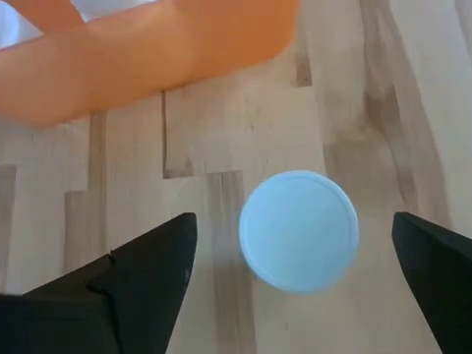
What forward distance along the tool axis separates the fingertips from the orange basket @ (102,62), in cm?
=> Projected onto the approach axis, the distance from the fingertips to the orange basket @ (102,62) comes to 5.4 centimetres.
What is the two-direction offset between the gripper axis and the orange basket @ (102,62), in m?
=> To line the gripper up with the orange basket @ (102,62) in its own frame, it should move 0.087 metres to the left and 0.053 metres up.
